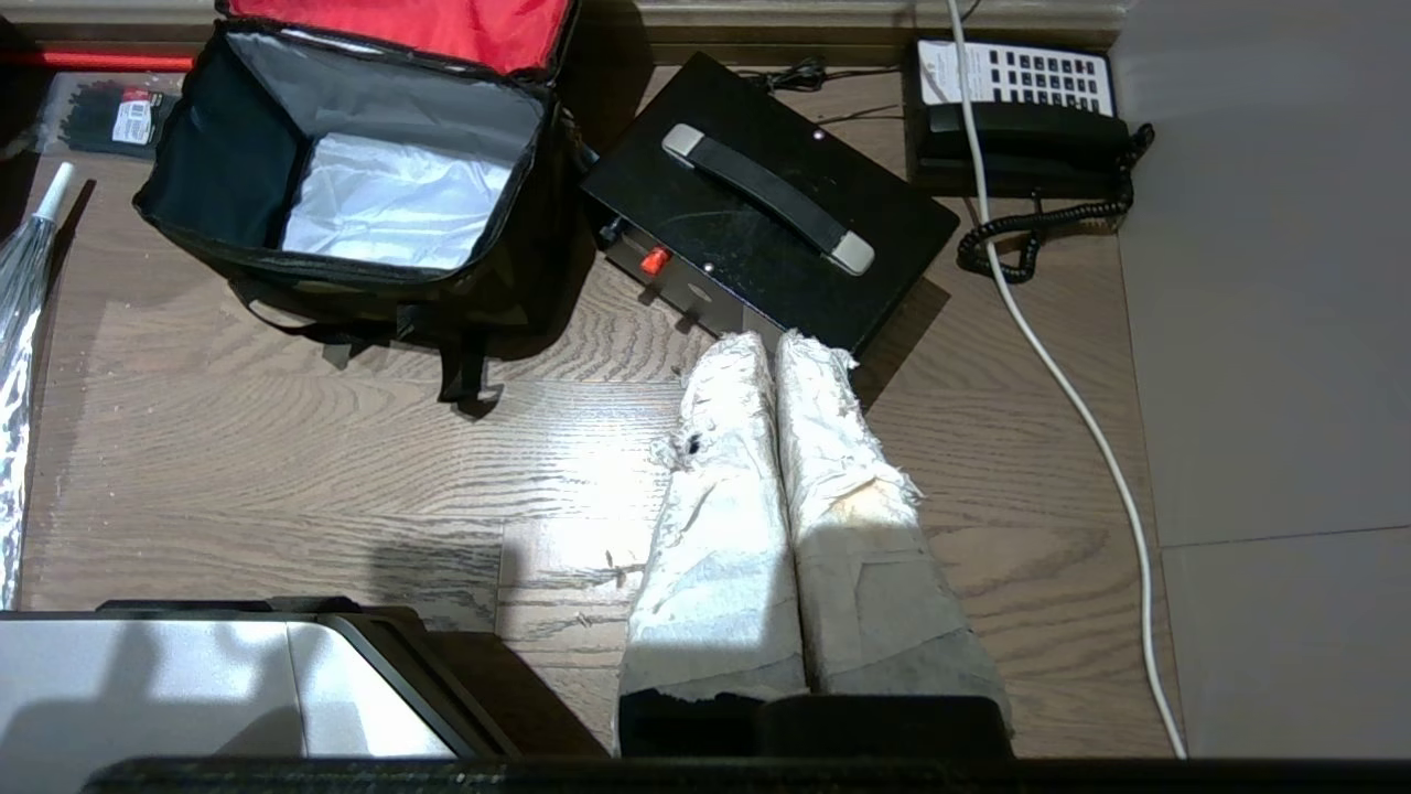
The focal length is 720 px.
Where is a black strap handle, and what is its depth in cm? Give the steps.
Position in the image: (698, 150)
Edge pixels: (671, 130), (871, 262)
Apparent size = sqrt((871 - 671)^2 + (262 - 130)^2) = 240 px
Physical size ≈ 20.0 cm
Depth = focal length * physical size / apparent size = 720 * 20.0 / 240 = 60.0 cm
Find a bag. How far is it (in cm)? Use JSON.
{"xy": [359, 183], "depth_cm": 74.9}
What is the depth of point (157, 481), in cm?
68.1
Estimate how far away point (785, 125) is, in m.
0.61
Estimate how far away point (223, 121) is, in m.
0.64
